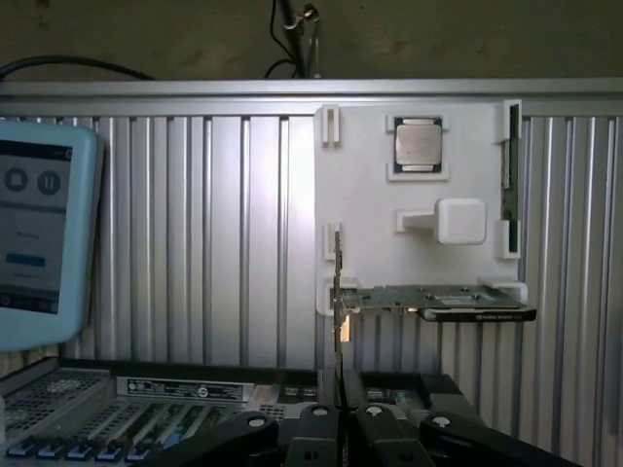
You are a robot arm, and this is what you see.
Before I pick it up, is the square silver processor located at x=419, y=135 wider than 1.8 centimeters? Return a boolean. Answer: true
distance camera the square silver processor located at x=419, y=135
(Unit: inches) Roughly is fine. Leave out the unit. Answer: 14
